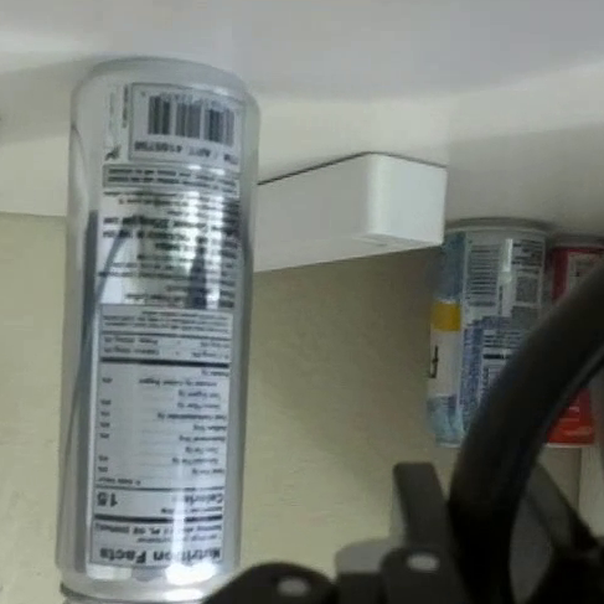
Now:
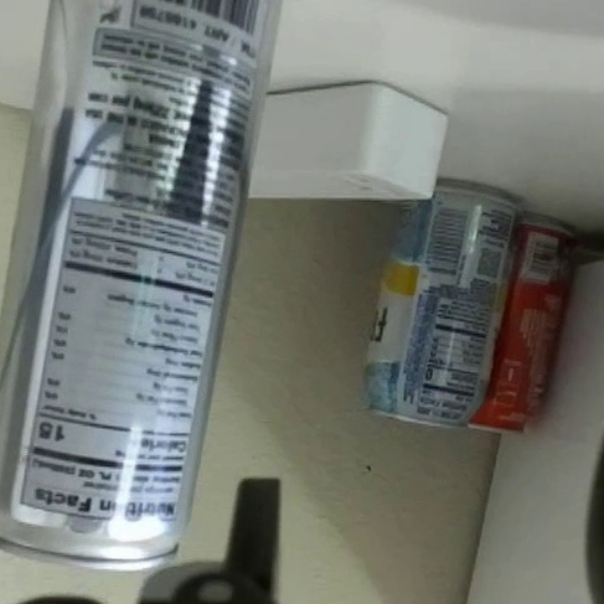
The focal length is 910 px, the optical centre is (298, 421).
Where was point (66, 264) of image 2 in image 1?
[102, 359]
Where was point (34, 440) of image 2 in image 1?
[94, 508]
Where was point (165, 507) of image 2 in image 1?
[212, 552]
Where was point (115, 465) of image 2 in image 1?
[164, 521]
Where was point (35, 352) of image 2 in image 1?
[88, 435]
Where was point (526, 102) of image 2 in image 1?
[507, 147]
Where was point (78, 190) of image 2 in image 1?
[104, 297]
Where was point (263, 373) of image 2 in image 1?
[340, 422]
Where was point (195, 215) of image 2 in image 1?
[202, 302]
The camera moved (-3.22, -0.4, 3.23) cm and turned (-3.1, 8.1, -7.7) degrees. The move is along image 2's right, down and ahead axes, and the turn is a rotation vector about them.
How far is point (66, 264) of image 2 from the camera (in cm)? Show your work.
Same point in image 1: (102, 359)
Lens distortion: small
Corrected for the turn = (102, 359) rotated by (3.1, -8.1, 7.7) degrees = (-25, 270)
Parallax in x = -25 - 66 = -91 px
Pixels from centre = -25 - 298 = -323 px
Depth = (focal length * move right - pixels from centre * move ahead) / parallax = (910 * (-3.22) - (-323) * 3.23) / (-91) = (-2930.2 - (-1043.29)) / (-91) = -1886.91 / (-91) = 20.7 cm
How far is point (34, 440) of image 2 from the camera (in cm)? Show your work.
Same point in image 1: (94, 508)
Lens distortion: small
Corrected for the turn = (94, 508) rotated by (3.1, -8.1, 7.7) degrees = (-52, 423)
Parallax in x = -52 - 34 = -86 px
Pixels from centre = -52 - 298 = -350 px
Depth = (focal length * move right - pixels from centre * move ahead) / parallax = (910 * (-3.22) - (-350) * 3.23) / (-86) = (-2930.2 - (-1130.5)) / (-86) = -1799.7 / (-86) = 20.9 cm
